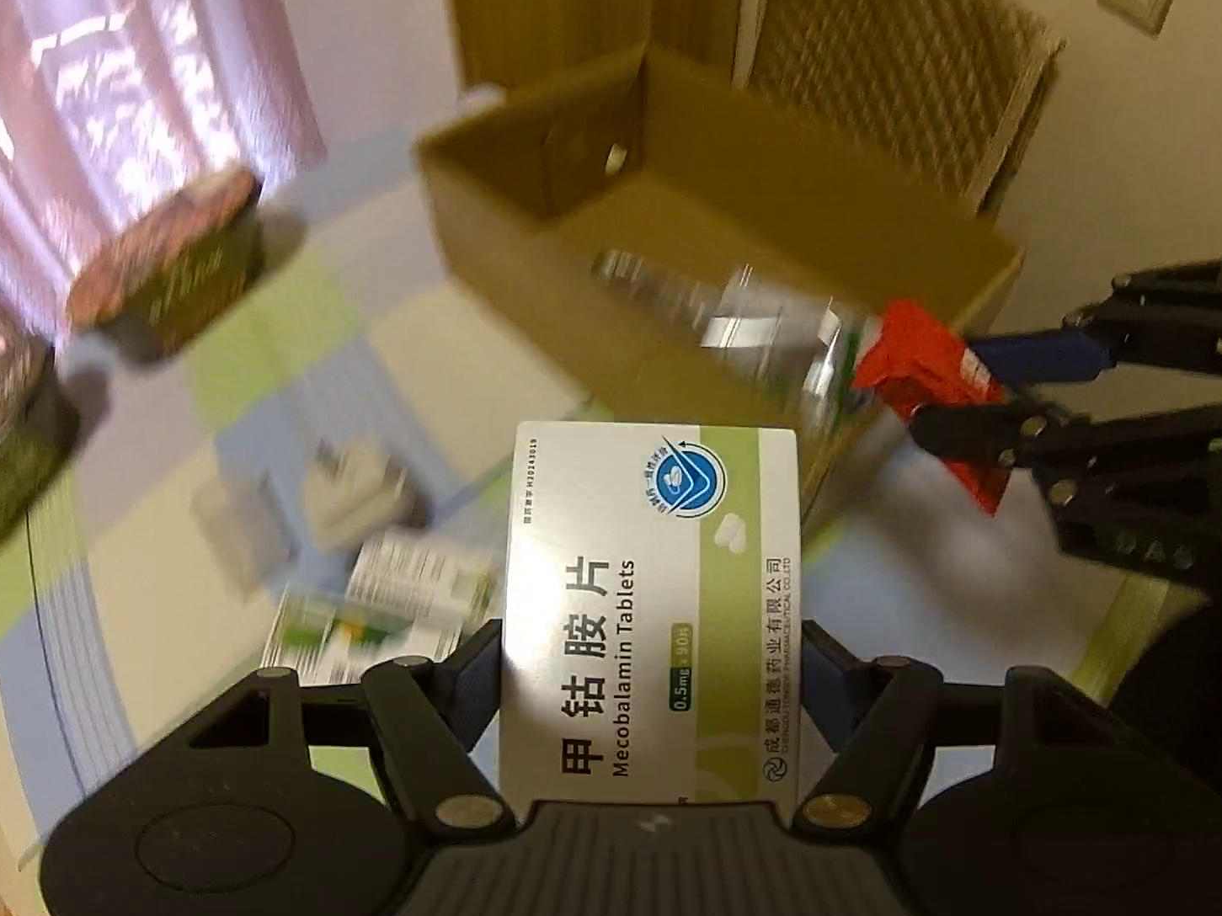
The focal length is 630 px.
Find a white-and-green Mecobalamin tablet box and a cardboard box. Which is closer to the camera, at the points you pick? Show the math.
White-and-green Mecobalamin tablet box: pixel (652, 600), depth ≈ 13.5 cm
Cardboard box: pixel (668, 221), depth ≈ 49.0 cm
Depths: 13.5 < 49.0
Answer: white-and-green Mecobalamin tablet box
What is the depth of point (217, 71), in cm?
88.9
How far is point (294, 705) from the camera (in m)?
0.076
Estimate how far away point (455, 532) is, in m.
0.355
